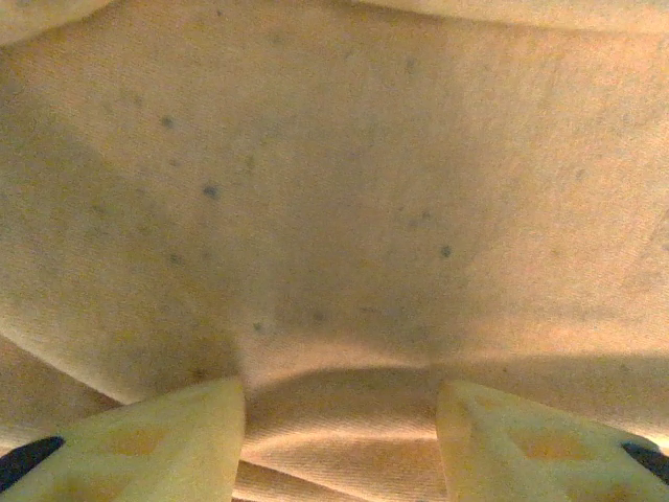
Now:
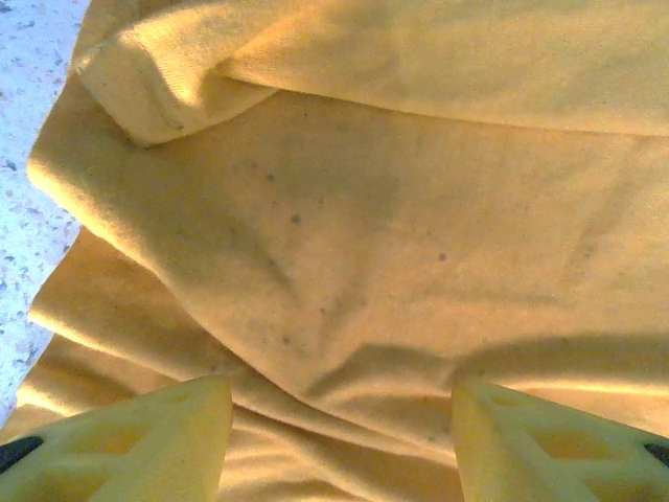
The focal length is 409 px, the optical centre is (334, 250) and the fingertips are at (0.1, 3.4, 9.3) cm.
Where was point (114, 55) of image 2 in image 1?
out of view
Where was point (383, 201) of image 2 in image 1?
[351, 162]
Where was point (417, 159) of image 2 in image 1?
[408, 93]
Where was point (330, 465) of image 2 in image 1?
out of view
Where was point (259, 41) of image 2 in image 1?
out of view
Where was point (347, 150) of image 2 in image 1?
[291, 77]
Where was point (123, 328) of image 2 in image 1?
out of view
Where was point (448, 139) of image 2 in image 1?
[460, 60]
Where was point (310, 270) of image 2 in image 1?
[237, 269]
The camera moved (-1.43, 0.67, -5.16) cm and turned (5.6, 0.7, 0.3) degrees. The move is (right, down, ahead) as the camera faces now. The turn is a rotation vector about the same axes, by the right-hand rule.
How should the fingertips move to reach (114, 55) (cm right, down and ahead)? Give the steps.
In image 1: out of view, so can't triangulate
Depth ≈ 11.2 cm
Right of the camera = (x - centre x) · depth / focal length = (114 - 334) · 11.2 / 409 = -6.0 cm
Down from the camera = (y - centre y) · depth / focal length = (55 - 250) · 11.2 / 409 = -5.3 cm
From the fingertips = (right, down, depth) - fingertips = (-6.0, -5.3, 11.2) - (0.1, 3.4, 9.3) = (-6.1, -8.7, 1.9) cm
Between the fingers? no
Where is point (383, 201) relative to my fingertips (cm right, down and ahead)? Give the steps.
In image 1: (351, 162)
Lens distortion: small
Without the rotation = (351, 162) rotated by (-5.6, -0.7, -0.3) degrees = (345, 203)
Parallax in x = 345 - 383 = -38 px
Pixels from centre = 345 - 334 = 11 px
Depth = (focal length · move right - pixels from centre · move ahead) / parallax = (409 · (-1.43) - 11 · (-5.16)) / (-38) = (-584.87 - (-56.76)) / (-38) = -528.11 / (-38) = 13.9 cm
Right of the camera = (x - centre x) · depth / focal length = (383 - 334) · 13.9 / 409 = 1.7 cm
Down from the camera = (y - centre y) · depth / focal length = (201 - 250) · 13.9 / 409 = -1.7 cm
From the fingertips = (right, down, depth) - fingertips = (1.7, -1.7, 13.9) - (0.1, 3.4, 9.3) = (1.6, -5.1, 4.6) cm
Between the fingers? no
